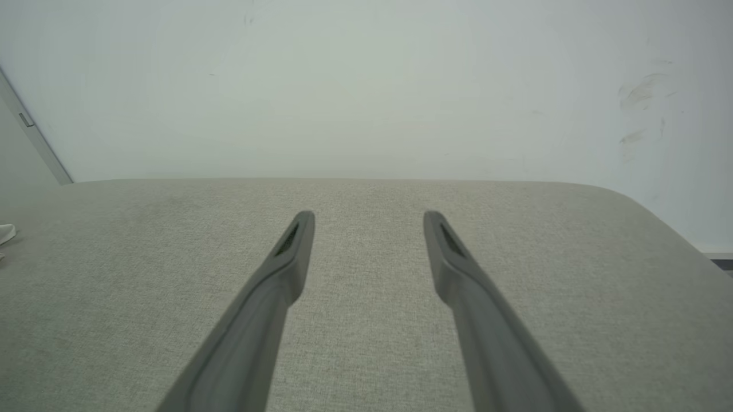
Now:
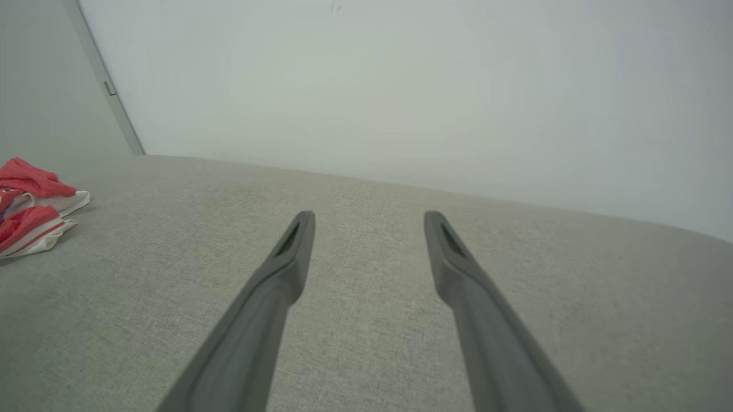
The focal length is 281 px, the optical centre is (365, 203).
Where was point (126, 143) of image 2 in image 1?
[52, 175]
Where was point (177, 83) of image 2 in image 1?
[98, 106]
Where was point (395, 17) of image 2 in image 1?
[306, 24]
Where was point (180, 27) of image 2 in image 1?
[95, 49]
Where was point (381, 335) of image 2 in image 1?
[304, 302]
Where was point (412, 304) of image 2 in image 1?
[332, 273]
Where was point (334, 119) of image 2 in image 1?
[264, 125]
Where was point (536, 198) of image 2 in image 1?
[458, 176]
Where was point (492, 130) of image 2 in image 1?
[409, 120]
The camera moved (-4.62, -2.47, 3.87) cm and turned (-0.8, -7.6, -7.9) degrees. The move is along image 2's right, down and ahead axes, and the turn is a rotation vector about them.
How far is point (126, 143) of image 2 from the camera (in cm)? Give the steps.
Same point in image 1: (52, 175)
Lens distortion: too large to triangulate
Depth by eye ≈ 79.6 cm
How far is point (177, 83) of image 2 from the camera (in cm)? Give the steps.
Same point in image 1: (98, 106)
Lens distortion: too large to triangulate
Depth by eye ≈ 67.6 cm
